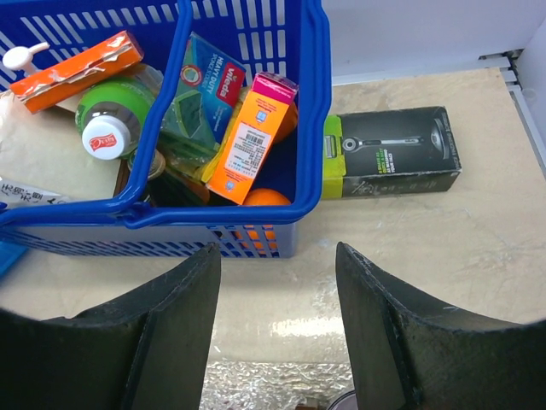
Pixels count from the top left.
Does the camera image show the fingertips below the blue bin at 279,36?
yes

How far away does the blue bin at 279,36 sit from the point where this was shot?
~40.1 centimeters

